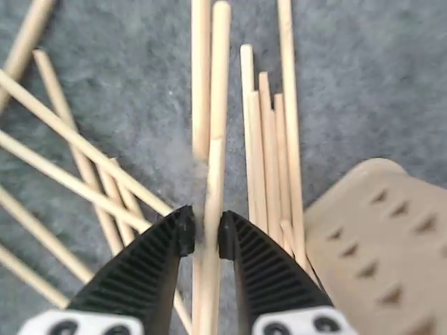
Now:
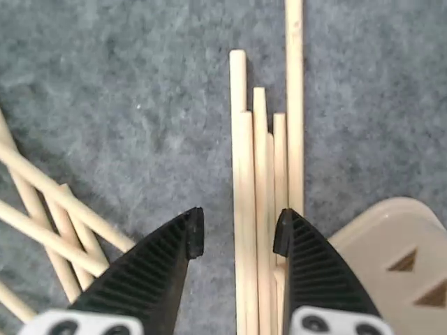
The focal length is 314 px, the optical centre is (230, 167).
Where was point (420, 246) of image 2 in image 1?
[391, 186]
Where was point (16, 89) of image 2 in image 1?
[77, 83]
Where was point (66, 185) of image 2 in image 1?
[114, 159]
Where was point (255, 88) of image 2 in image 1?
[260, 73]
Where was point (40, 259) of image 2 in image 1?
[90, 223]
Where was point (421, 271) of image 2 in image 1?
[391, 202]
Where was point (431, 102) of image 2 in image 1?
[394, 81]
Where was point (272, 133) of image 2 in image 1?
[273, 109]
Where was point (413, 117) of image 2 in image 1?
[381, 93]
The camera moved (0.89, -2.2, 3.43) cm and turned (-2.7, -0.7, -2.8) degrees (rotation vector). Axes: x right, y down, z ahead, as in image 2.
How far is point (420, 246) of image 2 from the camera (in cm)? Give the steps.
Match in image 1: (391, 186)
Lens distortion: small
Without the rotation = (391, 186) rotated by (2.7, 0.7, 2.8) degrees = (395, 179)
Shift in y = 179 - 246 = -67 px
Pixels from centre = 179 - 167 = 12 px
Depth = (focal length × move down - pixels from centre × move ahead) / shift = (314 × (-2.2) - 12 × 3.43) / (-67) = (-690.8 - 41.16) / (-67) = -731.96 / (-67) = 10.9 cm
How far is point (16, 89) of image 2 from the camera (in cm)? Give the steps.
Match in image 1: (77, 83)
Lens distortion: small
Without the rotation = (77, 83) rotated by (2.7, 0.7, 2.8) degrees = (84, 60)
Shift in x = 84 - 16 = 68 px
Pixels from centre = 84 - 230 = -146 px
Depth = (focal length × move right - pixels from centre × move ahead) / shift = (314 × 0.89 - (-146) × 3.43) / 68 = (279.46 - (-500.78)) / 68 = 780.24 / 68 = 11.5 cm
